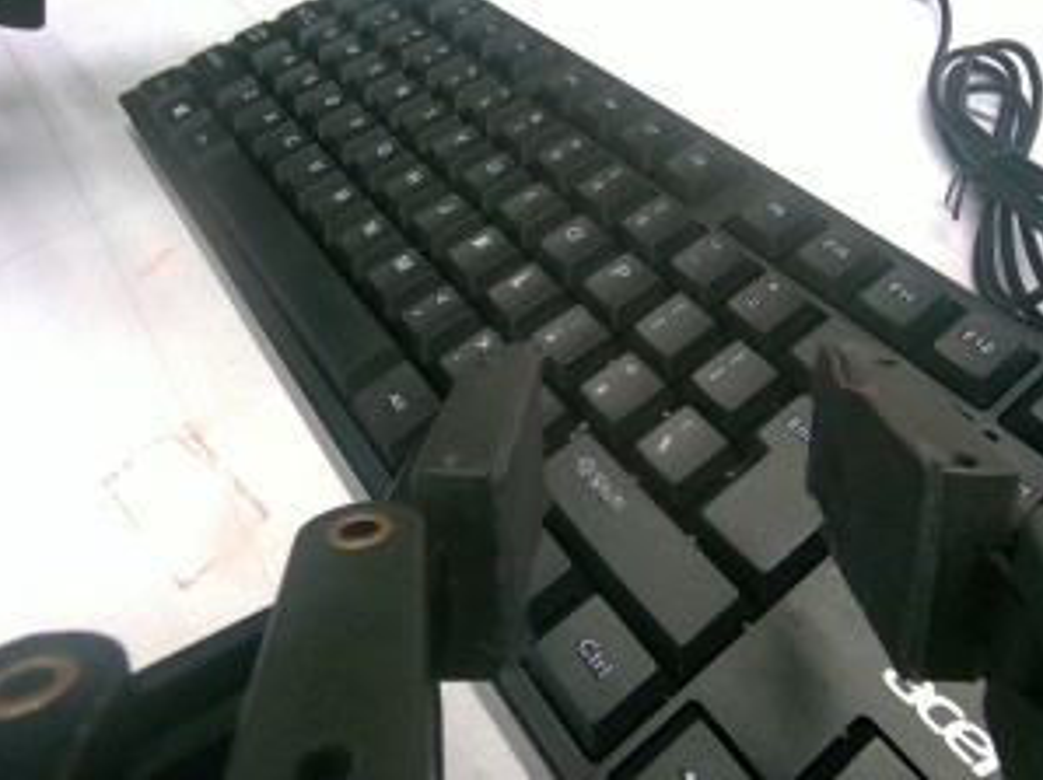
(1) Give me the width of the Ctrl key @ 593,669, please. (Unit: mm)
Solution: approximately 20 millimetres
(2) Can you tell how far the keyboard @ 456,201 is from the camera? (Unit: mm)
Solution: approximately 204 millimetres
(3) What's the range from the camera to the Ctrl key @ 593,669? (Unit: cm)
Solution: approximately 12.7 centimetres
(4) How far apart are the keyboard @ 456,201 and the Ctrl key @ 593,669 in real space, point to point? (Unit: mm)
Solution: approximately 128 millimetres
